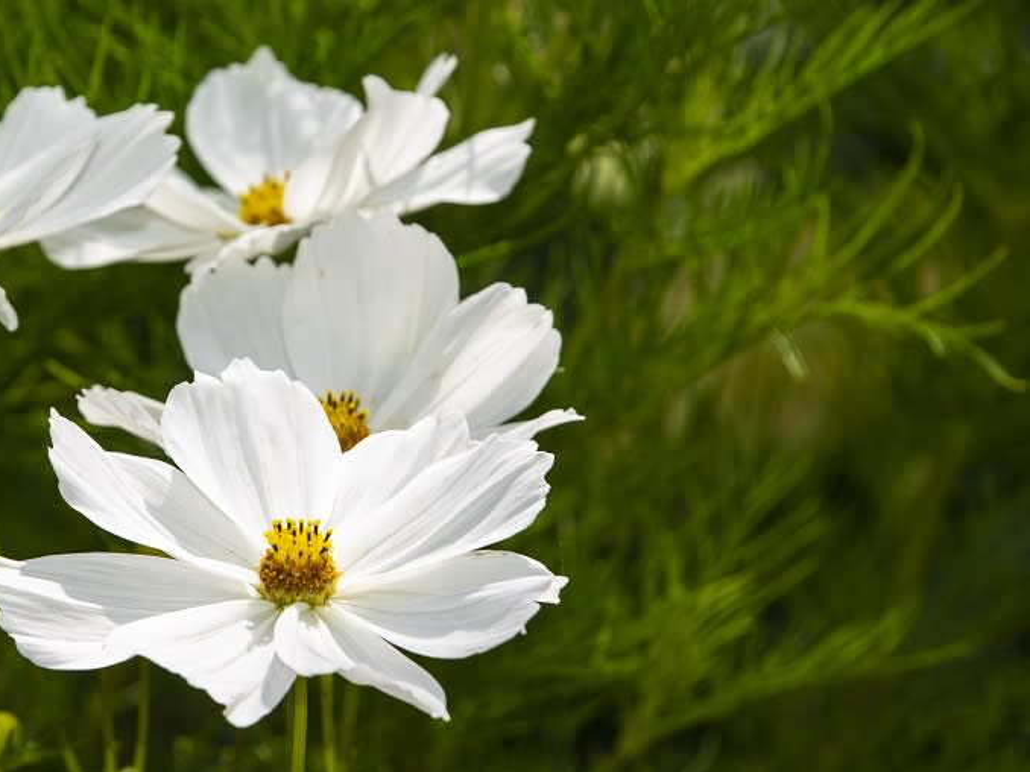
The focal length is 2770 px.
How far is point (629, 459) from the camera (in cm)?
56.7
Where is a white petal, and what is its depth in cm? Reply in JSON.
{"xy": [90, 602], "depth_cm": 36.4}
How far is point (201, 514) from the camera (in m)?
0.377
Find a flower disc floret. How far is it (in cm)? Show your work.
Location: (298, 563)
Edges: (296, 520), (298, 602)
Span in the image = √((298 - 296)² + (602 - 520)²) = 82 px
True span ≈ 1.1 cm
Distance = focal length · true span / span in the image = 2770 · 1.1 / 82 = 37.2 cm
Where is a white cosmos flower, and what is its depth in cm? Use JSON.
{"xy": [281, 549], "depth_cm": 37.4}
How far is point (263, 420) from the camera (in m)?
0.371
